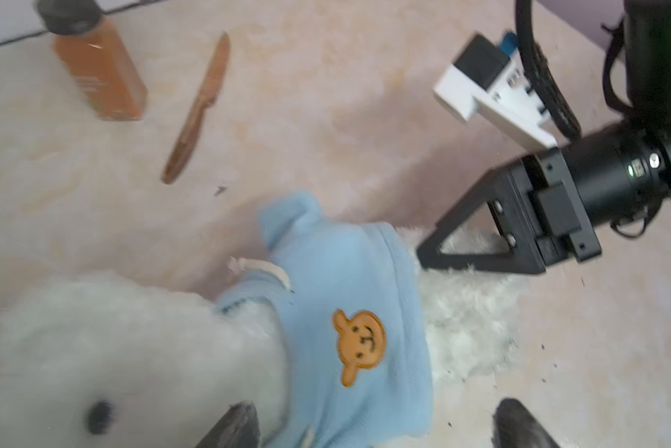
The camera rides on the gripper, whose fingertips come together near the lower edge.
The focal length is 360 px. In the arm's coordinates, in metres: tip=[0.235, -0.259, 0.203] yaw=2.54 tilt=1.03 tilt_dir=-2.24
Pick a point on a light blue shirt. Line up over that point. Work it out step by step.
Light blue shirt: pixel (350, 315)
Where the gripper would land: (344, 444)
Gap right in the picture ≈ 0.001 m
Gap up in the picture ≈ 0.062 m
Picture right, in the arm's axes = (cos(yaw), sin(yaw)) = (cos(2.54), sin(2.54)) = (-0.824, 0.566)
Picture up, in the arm's axes = (-sin(yaw), cos(yaw)) = (-0.566, -0.824)
Move = gap right · picture right + gap up · picture up = 0.001 · (-0.824, 0.566) + 0.062 · (-0.566, -0.824) = (-0.036, -0.051) m
Target = tip + move = (0.235, -0.259) + (-0.036, -0.051) = (0.199, -0.310) m
Length of the move = √((-0.036)² + (-0.051)²) = 0.062 m
Already lined up (within 0.02 m)? 0.062 ≥ 0.02, so no
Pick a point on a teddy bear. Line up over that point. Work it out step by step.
Teddy bear: pixel (307, 353)
Where the gripper would land: (344, 444)
Gap right in the picture ≈ -0.022 m
Gap up in the picture ≈ 0.042 m
Picture right, in the arm's axes = (cos(yaw), sin(yaw)) = (cos(2.54), sin(2.54)) = (-0.824, 0.566)
Picture up, in the arm's axes = (-sin(yaw), cos(yaw)) = (-0.566, -0.824)
Move = gap right · picture right + gap up · picture up = -0.022 · (-0.824, 0.566) + 0.042 · (-0.566, -0.824) = (-0.006, -0.047) m
Target = tip + move = (0.235, -0.259) + (-0.006, -0.047) = (0.229, -0.306) m
Length of the move = √((-0.006)² + (-0.047)²) = 0.047 m
Already lined up (within 0.02 m)? 0.047 ≥ 0.02, so no
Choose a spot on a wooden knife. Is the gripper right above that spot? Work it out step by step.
Wooden knife: pixel (218, 65)
Where the gripper would land: (344, 444)
Gap right in the picture ≈ -0.157 m
Gap up in the picture ≈ 0.362 m
Picture right, in the arm's axes = (cos(yaw), sin(yaw)) = (cos(2.54), sin(2.54)) = (-0.824, 0.566)
Picture up, in the arm's axes = (-sin(yaw), cos(yaw)) = (-0.566, -0.824)
Move = gap right · picture right + gap up · picture up = -0.157 · (-0.824, 0.566) + 0.362 · (-0.566, -0.824) = (-0.076, -0.387) m
Target = tip + move = (0.235, -0.259) + (-0.076, -0.387) = (0.159, -0.646) m
Length of the move = √((-0.076)² + (-0.387)²) = 0.394 m
Lined up (within 0.02 m)? 0.394 ≥ 0.02, so no
